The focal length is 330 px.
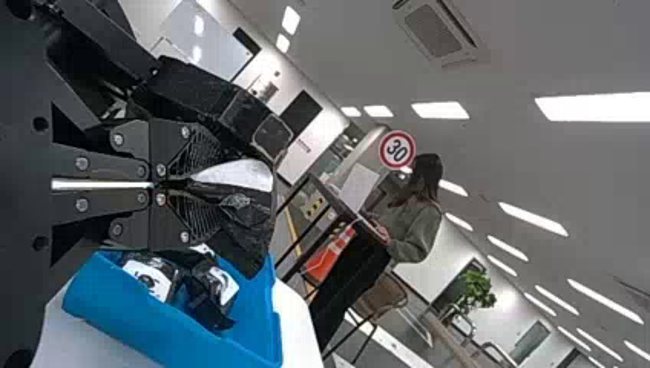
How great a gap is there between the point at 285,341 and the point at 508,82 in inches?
124.99

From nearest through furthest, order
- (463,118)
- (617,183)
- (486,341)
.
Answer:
(617,183) → (463,118) → (486,341)

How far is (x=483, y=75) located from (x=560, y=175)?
1449 millimetres

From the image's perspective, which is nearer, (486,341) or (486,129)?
(486,129)

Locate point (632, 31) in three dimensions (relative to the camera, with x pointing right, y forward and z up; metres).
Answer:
(1.715, 1.877, 0.858)

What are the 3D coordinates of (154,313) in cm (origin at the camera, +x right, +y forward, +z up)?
(-16.5, 31.1, -12.3)

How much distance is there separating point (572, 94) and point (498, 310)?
18.752 ft

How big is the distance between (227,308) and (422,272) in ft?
23.859

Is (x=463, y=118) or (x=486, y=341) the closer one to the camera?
(x=463, y=118)

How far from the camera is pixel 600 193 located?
3327mm

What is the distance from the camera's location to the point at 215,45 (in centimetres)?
620.2

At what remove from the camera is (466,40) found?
110.72 inches

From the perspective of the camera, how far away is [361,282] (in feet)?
6.377

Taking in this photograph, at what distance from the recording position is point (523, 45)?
2517 millimetres

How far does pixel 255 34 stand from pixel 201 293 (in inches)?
281.42

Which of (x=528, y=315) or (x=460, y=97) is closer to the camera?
(x=460, y=97)

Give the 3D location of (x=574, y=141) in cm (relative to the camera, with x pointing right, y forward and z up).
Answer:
(222.7, 300.4, 37.2)

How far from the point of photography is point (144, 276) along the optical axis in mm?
375

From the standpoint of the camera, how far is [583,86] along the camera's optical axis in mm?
2412

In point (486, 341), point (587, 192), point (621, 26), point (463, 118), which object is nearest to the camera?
point (621, 26)

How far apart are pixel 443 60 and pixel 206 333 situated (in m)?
3.525

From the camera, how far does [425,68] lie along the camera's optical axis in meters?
3.810

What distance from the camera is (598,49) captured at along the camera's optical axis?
2107 mm
